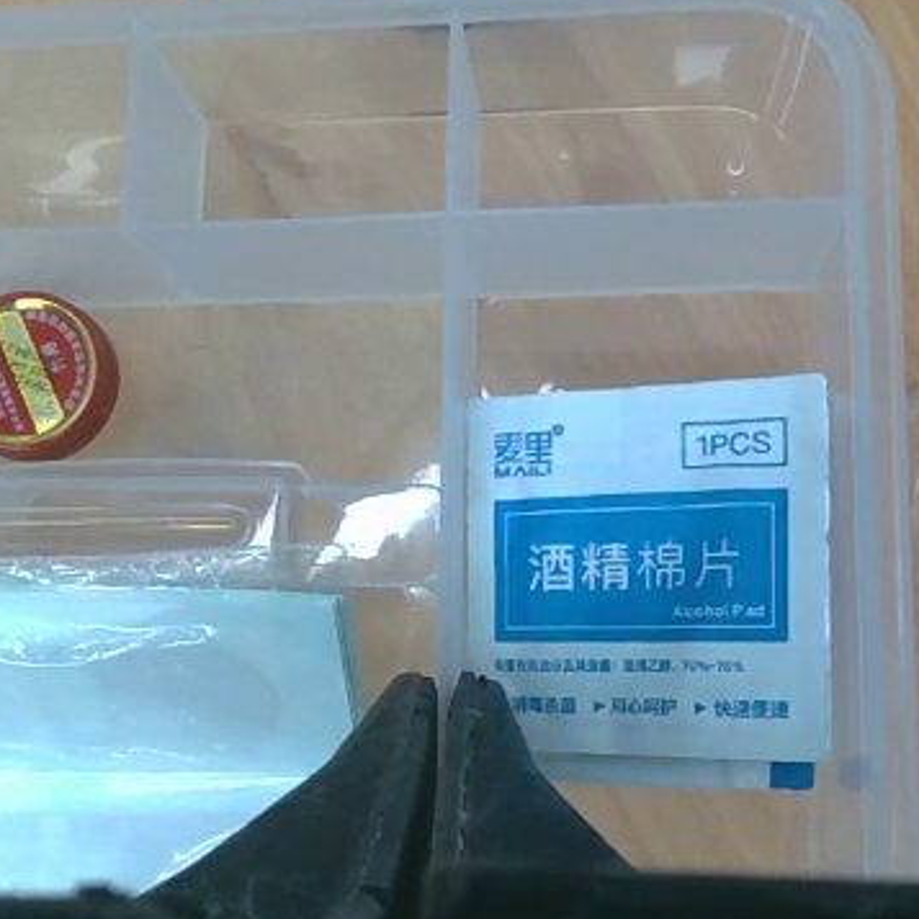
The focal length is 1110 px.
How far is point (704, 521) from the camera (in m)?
0.141
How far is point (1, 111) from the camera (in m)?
0.210
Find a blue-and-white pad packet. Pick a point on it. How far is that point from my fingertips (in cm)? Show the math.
Where the fingertips would meet: pixel (431, 709), depth ≈ 14.9 cm
Blue-and-white pad packet: pixel (649, 490), depth ≈ 14.2 cm
Ahead = object depth − fingertip depth = 14.2 − 14.9 = -0.7 cm
Right of the fingertips ≈ 2.8 cm
Down from the fingertips ≈ -2.9 cm
Straight-line distance = √(ahead² + right² + down²) = √((-0.7)² + 2.8² + (-2.9)²) = 4.1 cm
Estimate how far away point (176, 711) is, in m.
0.161
